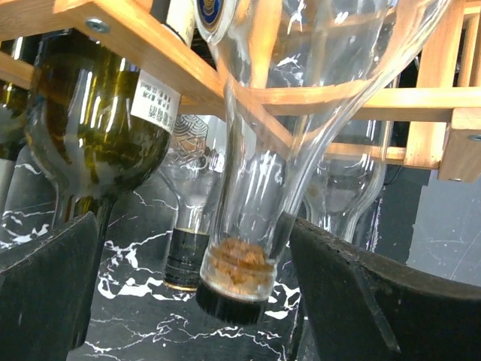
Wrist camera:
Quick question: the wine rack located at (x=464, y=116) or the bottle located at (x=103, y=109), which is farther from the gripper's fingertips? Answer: The wine rack.
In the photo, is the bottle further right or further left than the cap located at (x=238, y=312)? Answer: Left.
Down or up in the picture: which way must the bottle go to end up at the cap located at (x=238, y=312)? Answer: Down.
